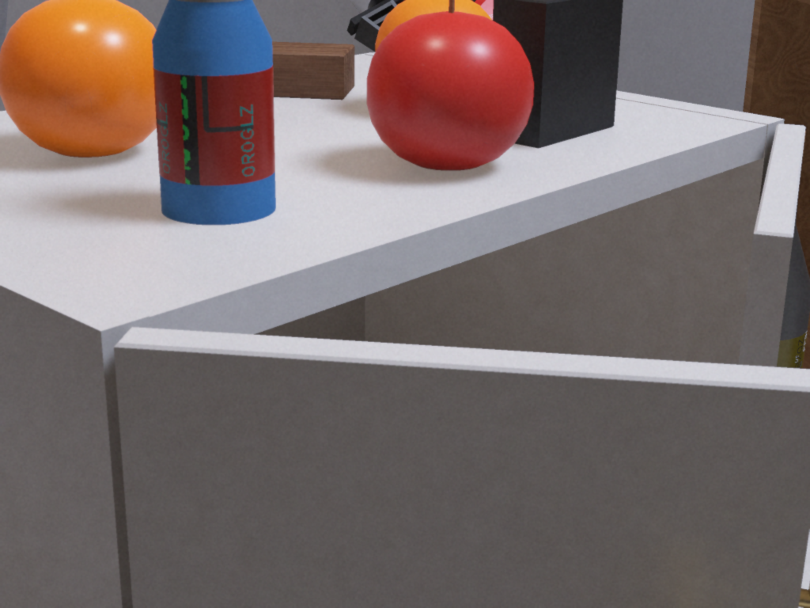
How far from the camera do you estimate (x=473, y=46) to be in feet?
1.65

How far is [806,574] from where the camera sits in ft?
2.31

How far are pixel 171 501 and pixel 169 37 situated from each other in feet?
0.55

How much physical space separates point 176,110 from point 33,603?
0.18m

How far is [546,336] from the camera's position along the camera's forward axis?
76.8cm

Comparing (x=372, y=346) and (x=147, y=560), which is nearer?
(x=372, y=346)

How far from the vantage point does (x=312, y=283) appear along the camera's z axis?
421mm

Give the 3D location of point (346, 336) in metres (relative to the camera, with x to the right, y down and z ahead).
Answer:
(-0.041, 0.022, 0.869)

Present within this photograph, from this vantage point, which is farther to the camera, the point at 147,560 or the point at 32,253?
the point at 32,253

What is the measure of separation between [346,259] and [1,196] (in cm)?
15.3

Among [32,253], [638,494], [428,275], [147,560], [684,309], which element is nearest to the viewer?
[638,494]

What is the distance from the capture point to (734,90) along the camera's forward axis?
13.591 ft

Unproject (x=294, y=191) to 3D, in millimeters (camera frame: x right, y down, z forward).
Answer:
(-44, -45, 506)

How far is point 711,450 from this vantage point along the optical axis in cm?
34.2

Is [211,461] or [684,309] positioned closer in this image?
[211,461]

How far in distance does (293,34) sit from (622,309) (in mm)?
4390

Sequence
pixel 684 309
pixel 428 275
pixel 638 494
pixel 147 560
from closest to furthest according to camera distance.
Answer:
pixel 638 494 → pixel 147 560 → pixel 684 309 → pixel 428 275

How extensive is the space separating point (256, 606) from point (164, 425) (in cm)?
6.4

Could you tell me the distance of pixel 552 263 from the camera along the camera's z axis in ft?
2.46

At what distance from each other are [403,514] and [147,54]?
258 mm

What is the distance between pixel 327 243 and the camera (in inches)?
17.43

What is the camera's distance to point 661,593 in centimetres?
35.9

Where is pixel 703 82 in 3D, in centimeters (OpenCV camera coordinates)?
(99.9, -73.9, 421.3)
